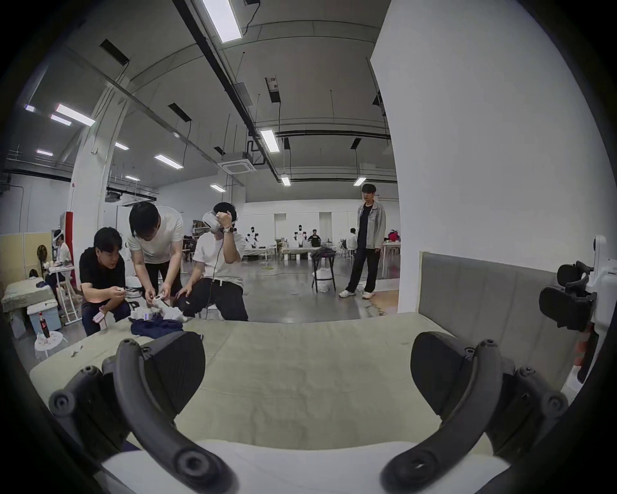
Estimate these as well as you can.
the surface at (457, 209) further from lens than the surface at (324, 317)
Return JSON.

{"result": false}

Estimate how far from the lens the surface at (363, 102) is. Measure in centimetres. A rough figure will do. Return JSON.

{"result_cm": 459}

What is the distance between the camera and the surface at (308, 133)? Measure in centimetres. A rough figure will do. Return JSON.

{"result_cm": 424}

